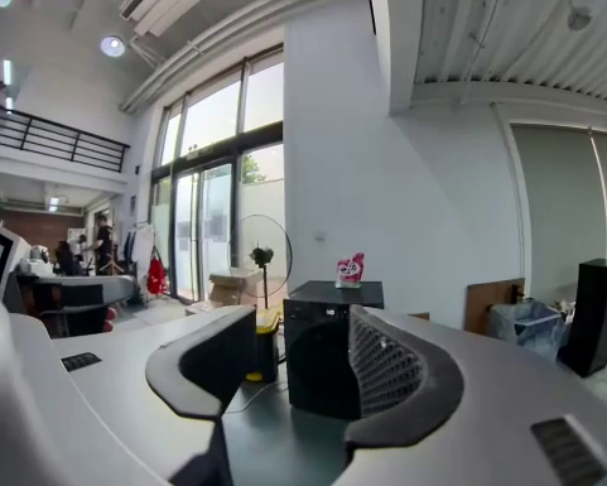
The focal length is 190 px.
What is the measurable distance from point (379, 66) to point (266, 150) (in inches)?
70.50

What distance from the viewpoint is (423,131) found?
4.744ft

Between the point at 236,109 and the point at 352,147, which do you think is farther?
the point at 236,109

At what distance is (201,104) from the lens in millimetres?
2973

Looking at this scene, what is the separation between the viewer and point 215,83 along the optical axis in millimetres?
2849

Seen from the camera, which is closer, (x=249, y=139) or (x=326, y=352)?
(x=326, y=352)

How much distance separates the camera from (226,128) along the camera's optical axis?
2691mm

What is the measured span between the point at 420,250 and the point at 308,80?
2.272m

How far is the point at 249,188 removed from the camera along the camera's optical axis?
2547 millimetres

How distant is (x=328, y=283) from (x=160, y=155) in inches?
180.89

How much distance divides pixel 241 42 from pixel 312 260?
385.4cm

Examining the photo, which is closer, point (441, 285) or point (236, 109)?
point (441, 285)

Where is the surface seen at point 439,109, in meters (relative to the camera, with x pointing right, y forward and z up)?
(1.362, 1.357, 1.253)

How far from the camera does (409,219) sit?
5.132 ft

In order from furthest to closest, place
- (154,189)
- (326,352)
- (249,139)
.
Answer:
1. (154,189)
2. (249,139)
3. (326,352)

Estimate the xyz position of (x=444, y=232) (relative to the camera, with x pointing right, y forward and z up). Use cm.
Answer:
(123.4, 146.1, 5.5)

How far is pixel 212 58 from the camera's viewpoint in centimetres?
239.8

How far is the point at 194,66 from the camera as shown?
2.548 metres

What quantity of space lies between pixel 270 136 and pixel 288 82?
2.510ft

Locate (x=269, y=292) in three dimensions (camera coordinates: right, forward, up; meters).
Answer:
(-0.347, 1.945, -0.512)

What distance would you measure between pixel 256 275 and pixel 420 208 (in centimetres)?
176.1

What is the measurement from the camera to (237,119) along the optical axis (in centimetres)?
252.6

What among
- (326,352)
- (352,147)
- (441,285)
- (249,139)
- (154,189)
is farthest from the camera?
(154,189)
